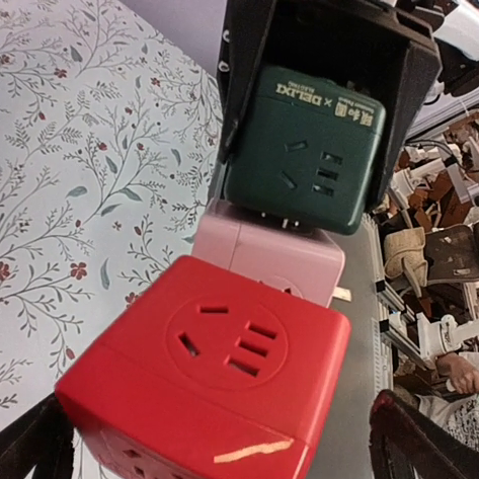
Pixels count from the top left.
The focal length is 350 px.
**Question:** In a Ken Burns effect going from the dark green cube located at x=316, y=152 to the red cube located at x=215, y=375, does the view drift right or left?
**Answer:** left

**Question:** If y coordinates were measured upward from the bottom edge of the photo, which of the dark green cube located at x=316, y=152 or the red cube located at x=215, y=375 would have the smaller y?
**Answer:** the red cube

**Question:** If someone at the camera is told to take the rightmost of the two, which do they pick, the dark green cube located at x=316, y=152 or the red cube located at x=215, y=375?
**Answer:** the dark green cube

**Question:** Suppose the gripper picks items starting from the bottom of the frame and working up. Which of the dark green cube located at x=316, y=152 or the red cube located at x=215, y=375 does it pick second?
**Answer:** the dark green cube

